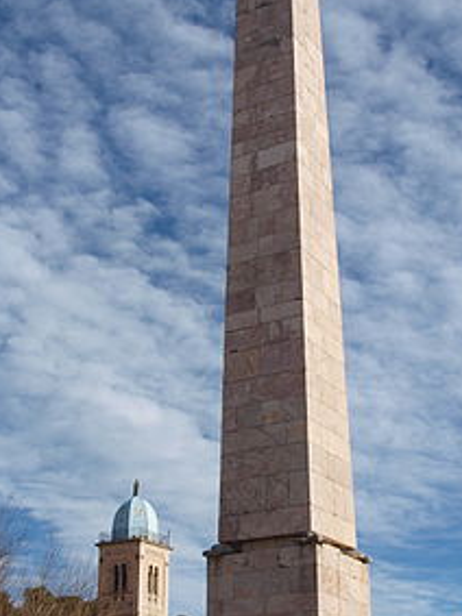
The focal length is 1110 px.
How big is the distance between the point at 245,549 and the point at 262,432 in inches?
76.2

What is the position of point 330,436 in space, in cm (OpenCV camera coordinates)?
(164, 213, 1829)

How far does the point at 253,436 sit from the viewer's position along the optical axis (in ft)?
59.3

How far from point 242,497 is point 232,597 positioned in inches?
63.3

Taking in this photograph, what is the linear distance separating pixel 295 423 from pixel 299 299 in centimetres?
215

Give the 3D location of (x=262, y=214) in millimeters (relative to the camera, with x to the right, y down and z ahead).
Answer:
(555, -1629, 19621)

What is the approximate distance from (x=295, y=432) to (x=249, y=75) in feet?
23.4

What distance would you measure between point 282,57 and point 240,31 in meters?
1.32

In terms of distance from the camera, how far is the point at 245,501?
1772 cm

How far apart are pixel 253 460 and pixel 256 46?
7.97m

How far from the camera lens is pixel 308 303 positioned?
732 inches

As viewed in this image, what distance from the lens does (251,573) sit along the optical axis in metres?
17.2

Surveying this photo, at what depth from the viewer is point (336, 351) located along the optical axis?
19276 mm

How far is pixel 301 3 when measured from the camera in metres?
21.4

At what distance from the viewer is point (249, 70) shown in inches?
826

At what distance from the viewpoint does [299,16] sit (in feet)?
69.2

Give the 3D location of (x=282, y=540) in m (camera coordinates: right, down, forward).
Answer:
(0.80, 3.62, 17.05)

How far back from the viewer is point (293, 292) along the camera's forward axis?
735 inches
